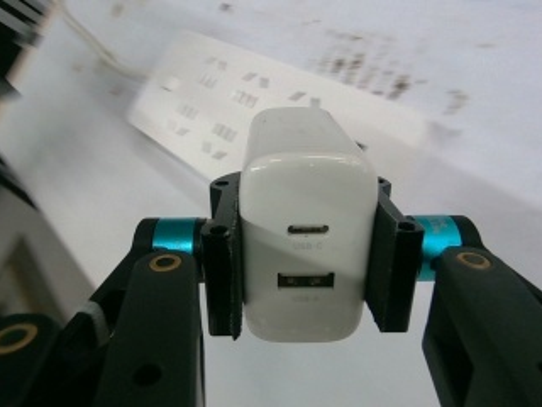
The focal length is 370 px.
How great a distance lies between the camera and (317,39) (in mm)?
256

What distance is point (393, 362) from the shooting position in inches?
7.13

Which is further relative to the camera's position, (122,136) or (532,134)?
(122,136)

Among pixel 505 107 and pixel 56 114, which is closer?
pixel 505 107

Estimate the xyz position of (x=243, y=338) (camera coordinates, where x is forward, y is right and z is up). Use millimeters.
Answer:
(223, -17, -82)

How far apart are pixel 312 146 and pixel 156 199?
22.9 cm

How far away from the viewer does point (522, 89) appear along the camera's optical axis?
18.6cm

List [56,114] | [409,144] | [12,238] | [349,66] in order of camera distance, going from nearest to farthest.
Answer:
[409,144] → [349,66] → [56,114] → [12,238]

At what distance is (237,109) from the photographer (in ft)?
0.774

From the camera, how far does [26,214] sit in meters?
1.662

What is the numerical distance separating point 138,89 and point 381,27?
224 millimetres

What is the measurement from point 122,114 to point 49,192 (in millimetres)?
118

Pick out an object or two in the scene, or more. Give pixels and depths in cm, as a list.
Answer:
- white charger [309, 238]: 9.0 cm

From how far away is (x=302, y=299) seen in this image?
9.6 centimetres

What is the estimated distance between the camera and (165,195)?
288mm

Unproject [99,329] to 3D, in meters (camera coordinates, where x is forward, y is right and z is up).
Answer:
(0.068, -0.032, -0.024)

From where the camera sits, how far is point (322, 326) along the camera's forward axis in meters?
0.099

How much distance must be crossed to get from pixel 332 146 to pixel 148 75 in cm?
30.4
